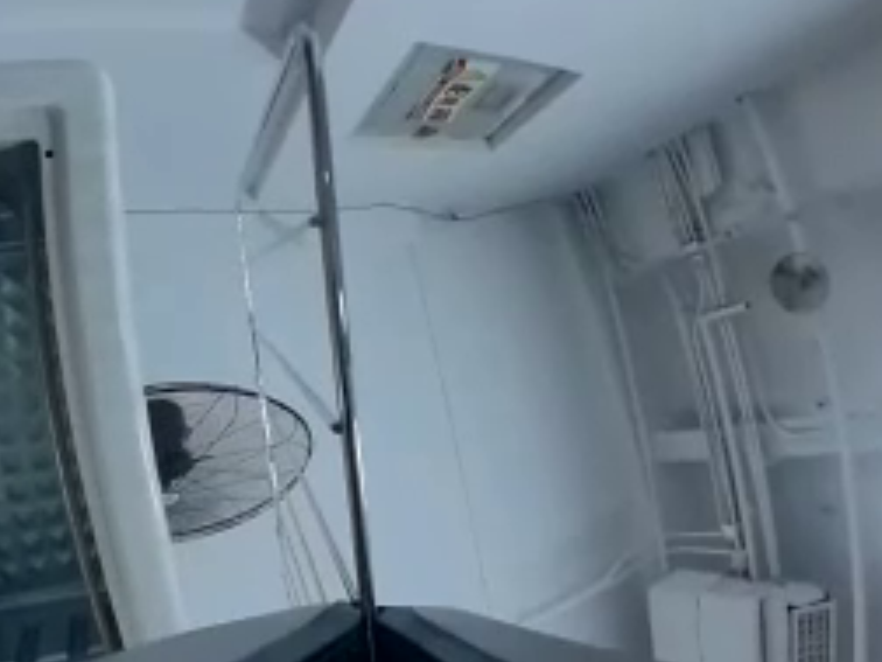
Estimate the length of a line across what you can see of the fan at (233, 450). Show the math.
True size ≈ 35.6 cm
Endpoints: (221, 386), (247, 520)
Size in pixels = sqrt((247 - 221)^2 + (520 - 386)^2) = 136 px
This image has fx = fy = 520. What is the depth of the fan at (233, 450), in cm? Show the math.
Distance = focal length * true size / size in pixels = 520 * 35.6 / 136 = 136.1 cm
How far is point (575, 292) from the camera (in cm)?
242.1
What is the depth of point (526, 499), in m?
2.106
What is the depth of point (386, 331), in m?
2.002
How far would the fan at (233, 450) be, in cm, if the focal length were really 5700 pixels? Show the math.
Distance = focal length * true size / size in pixels = 5700 * 35.6 / 136 = 1492.1 cm
